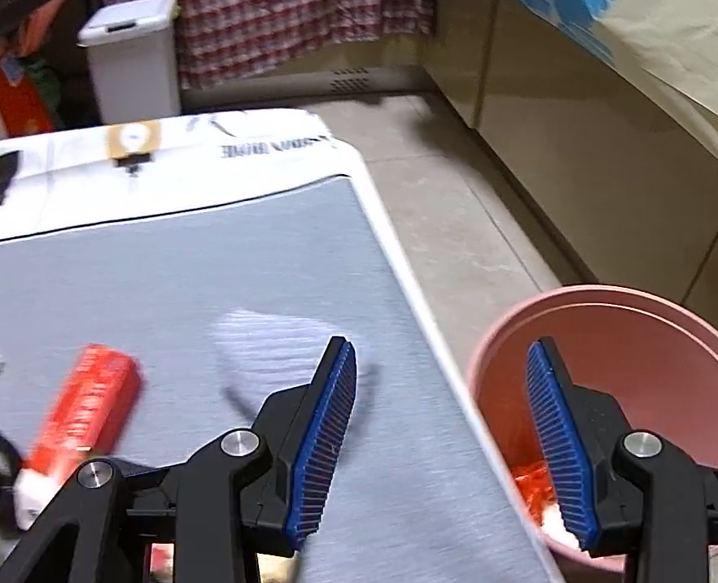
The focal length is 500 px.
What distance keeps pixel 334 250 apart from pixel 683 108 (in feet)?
1.078

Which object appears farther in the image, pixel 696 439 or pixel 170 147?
pixel 170 147

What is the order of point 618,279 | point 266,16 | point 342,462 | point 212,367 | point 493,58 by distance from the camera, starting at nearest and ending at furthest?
1. point 342,462
2. point 212,367
3. point 618,279
4. point 493,58
5. point 266,16

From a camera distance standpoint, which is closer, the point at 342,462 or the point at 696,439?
the point at 342,462

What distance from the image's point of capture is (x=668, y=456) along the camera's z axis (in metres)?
0.068

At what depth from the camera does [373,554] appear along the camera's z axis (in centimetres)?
21.9

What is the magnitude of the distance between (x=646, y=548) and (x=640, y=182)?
0.576m

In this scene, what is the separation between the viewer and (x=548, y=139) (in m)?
0.710

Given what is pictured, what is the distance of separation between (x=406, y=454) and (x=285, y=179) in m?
0.273

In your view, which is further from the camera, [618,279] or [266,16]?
[266,16]

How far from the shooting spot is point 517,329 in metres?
0.384

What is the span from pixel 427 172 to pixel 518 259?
1.002ft

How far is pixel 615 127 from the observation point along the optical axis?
1.782 ft

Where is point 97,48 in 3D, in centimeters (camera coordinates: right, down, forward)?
(-53.1, -43.9, 79.5)

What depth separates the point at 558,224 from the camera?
73.2 centimetres

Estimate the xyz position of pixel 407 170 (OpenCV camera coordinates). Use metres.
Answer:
(0.101, -0.258, 1.043)

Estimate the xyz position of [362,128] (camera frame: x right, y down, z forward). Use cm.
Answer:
(0.3, -39.4, 117.1)

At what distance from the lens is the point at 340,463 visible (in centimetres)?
25.4

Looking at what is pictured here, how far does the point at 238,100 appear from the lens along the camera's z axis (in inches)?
47.24

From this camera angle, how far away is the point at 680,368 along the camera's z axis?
38.3cm

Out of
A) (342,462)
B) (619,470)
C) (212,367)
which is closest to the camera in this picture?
(619,470)

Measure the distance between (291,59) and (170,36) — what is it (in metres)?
0.317

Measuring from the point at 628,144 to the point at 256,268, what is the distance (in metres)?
0.461
